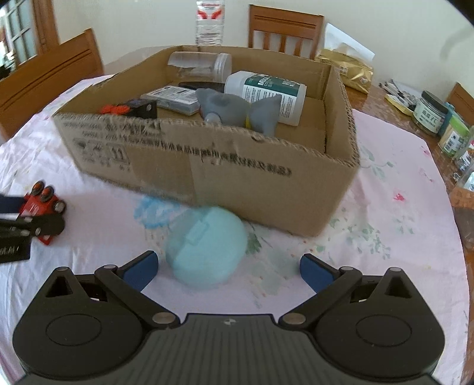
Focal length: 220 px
Should a centred tool travel towards or away from the right side of the frame to grab the red toy?
Answer: Away from
Which way should the camera turn, left or right, for the red toy to still be visible after whatever is at the centre of the current view has left the frame?
Answer: Left
